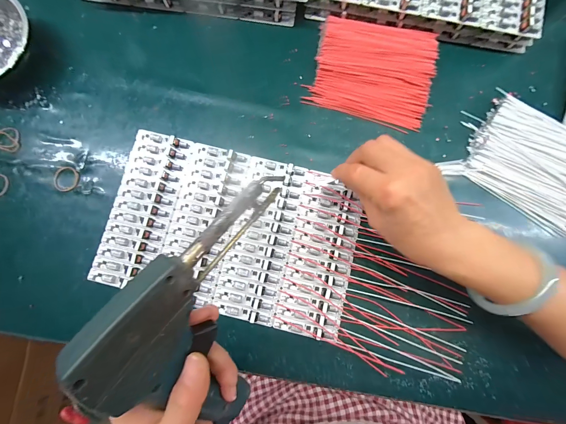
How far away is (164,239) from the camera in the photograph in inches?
12.47

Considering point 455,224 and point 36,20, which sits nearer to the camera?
point 455,224

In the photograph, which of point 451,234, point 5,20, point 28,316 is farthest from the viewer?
point 5,20

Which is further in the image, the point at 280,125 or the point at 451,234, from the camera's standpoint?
the point at 280,125

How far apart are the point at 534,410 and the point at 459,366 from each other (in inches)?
3.12

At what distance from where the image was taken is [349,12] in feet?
1.098

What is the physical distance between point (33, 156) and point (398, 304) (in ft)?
1.591

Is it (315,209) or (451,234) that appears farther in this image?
(315,209)

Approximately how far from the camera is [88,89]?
340 millimetres

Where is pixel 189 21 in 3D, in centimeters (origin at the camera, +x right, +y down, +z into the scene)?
(-12.7, -26.0, 35.2)

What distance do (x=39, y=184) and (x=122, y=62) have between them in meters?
0.190

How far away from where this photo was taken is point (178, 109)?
33.7 centimetres

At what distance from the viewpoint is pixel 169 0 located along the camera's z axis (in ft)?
1.126

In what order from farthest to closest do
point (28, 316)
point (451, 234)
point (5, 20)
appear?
point (5, 20) → point (28, 316) → point (451, 234)

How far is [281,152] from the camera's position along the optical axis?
0.332m

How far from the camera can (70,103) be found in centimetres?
34.0

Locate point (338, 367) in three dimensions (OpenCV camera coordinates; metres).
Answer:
(0.064, 0.178, 0.296)

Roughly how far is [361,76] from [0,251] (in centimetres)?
49.9

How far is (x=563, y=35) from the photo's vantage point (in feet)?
1.147

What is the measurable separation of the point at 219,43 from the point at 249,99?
9.1 centimetres

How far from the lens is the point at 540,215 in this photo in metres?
0.321

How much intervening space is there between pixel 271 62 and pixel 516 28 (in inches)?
11.93

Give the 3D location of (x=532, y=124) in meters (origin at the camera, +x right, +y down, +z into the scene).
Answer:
(0.301, -0.106, 0.312)
